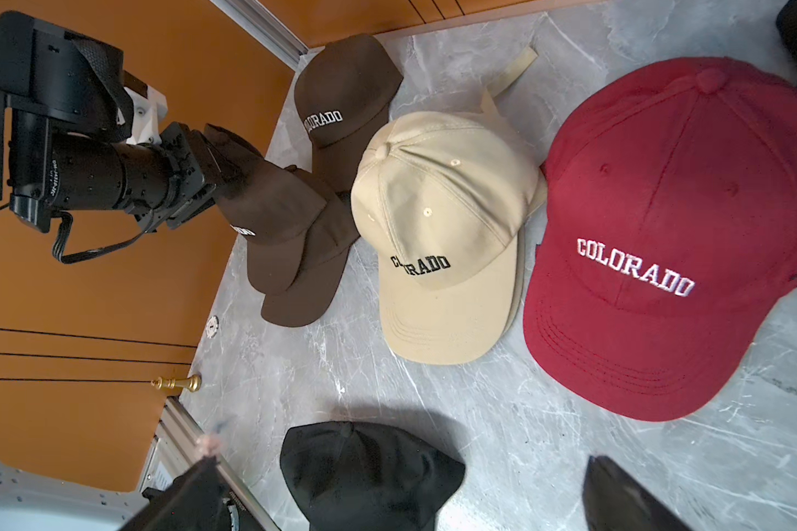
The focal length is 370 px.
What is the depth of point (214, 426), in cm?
64.7
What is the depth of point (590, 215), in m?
0.273
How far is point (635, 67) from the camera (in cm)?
37.7
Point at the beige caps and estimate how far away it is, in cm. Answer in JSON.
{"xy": [445, 219], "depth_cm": 35.7}
